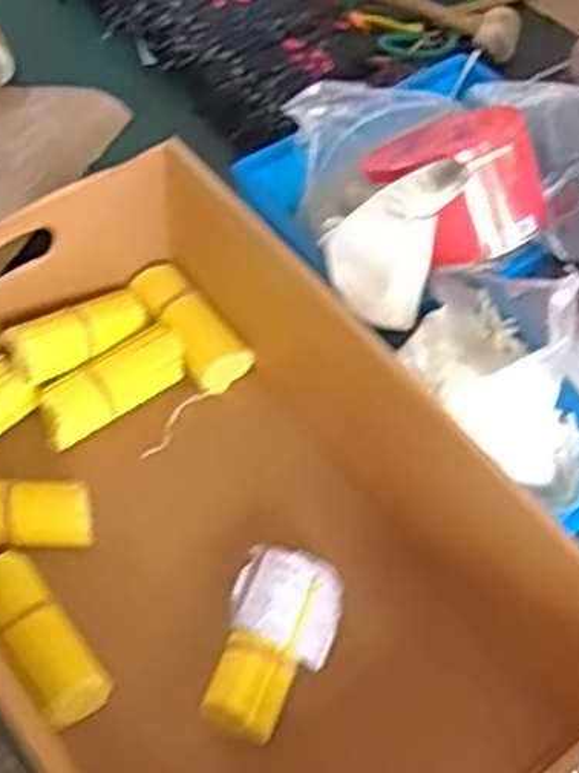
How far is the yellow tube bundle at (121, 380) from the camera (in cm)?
76.1
